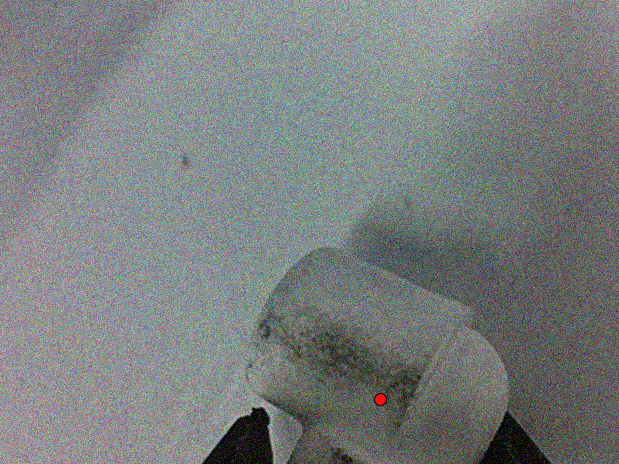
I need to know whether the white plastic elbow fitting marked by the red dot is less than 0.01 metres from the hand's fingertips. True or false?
false
